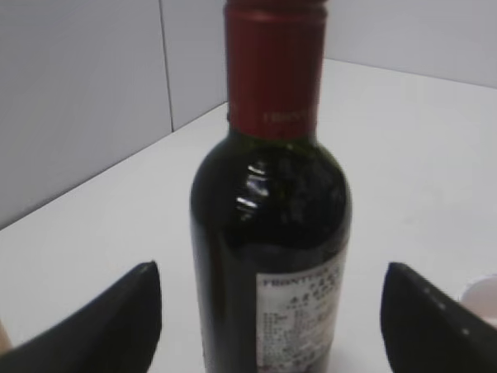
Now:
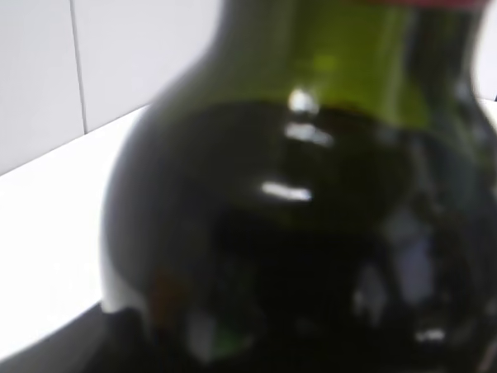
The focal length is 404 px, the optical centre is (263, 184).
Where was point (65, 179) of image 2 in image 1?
[163, 169]
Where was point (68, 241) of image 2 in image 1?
[168, 212]
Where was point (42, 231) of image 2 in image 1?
[152, 205]
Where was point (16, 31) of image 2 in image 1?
[130, 65]
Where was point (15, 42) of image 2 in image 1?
[130, 72]
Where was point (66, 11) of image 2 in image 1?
[162, 46]
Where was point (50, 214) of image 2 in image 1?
[156, 194]
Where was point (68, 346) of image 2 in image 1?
on the gripper
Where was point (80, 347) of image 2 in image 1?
on the gripper
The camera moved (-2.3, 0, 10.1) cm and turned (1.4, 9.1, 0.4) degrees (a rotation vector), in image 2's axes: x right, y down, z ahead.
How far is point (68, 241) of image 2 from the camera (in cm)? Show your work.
In image 1: (168, 212)
Lens distortion: small
Without the rotation = (168, 212) rotated by (-1.4, -9.1, -0.4) degrees = (97, 225)
Shift in x = 97 − 68 = 29 px
Pixels from centre = 97 − 263 = -166 px
Depth = (focal length × move right − pixels from centre × move ahead) ÷ shift = (404 × (-2.3) − (-166) × 10.1) ÷ 29 = (-929.2 − (-1676.6)) ÷ 29 = 747.4 ÷ 29 = 25.8 cm
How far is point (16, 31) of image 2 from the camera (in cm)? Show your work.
In image 1: (130, 65)
Lens distortion: small
Without the rotation = (130, 65) rotated by (-1.4, -9.1, -0.4) degrees = (55, 69)
Shift in x = 55 − 16 = 39 px
Pixels from centre = 55 − 263 = -208 px
Depth = (focal length × move right − pixels from centre × move ahead) ÷ shift = (404 × (-2.3) − (-208) × 10.1) ÷ 39 = (-929.2 − (-2100.8)) ÷ 39 = 1171.6 ÷ 39 = 30.0 cm
